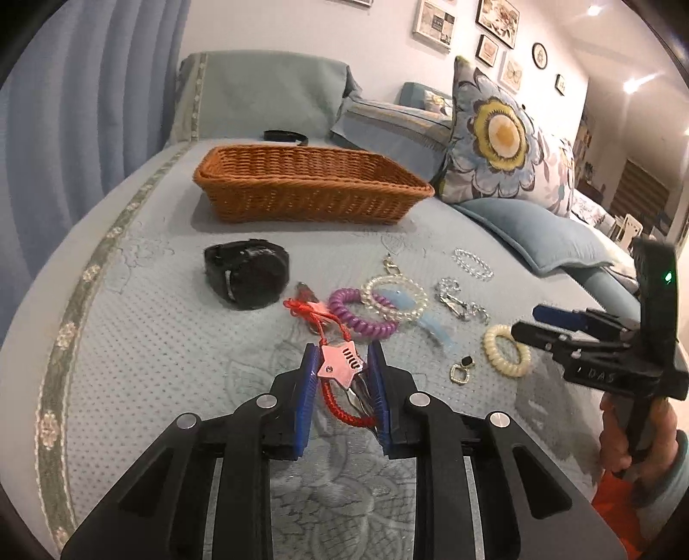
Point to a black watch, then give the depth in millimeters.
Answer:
[247, 275], 173 millimeters

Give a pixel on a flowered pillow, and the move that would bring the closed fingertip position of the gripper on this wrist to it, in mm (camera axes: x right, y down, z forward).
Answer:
[499, 133], offset (351, -377, 319)

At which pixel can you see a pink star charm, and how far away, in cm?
[342,366], 11.2 cm

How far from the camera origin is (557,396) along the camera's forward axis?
0.165 m

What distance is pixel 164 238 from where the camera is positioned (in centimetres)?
23.9

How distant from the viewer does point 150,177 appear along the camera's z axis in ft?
1.320

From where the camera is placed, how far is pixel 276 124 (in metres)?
0.978

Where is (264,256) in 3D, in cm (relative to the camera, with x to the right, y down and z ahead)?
(-5.5, -1.9, 17.5)

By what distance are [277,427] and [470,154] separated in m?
0.619

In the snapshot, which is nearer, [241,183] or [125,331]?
[125,331]

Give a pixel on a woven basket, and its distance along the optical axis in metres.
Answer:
(310,185), 0.248 metres

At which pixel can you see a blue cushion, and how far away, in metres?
[542,232], 0.422 metres

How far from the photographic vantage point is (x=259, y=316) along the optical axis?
18.3 cm

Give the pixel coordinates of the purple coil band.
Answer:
(359, 316)

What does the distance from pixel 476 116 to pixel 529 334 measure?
20.31 inches

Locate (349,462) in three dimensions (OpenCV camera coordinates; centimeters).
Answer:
(0.2, 9.4, 11.8)

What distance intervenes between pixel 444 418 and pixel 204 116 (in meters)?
1.244

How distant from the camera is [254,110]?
914mm

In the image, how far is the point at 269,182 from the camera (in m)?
0.233

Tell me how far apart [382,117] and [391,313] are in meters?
0.874

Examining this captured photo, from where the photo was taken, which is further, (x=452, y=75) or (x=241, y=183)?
(x=452, y=75)

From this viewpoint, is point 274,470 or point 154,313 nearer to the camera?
point 274,470

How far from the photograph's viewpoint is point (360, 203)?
29.9 cm
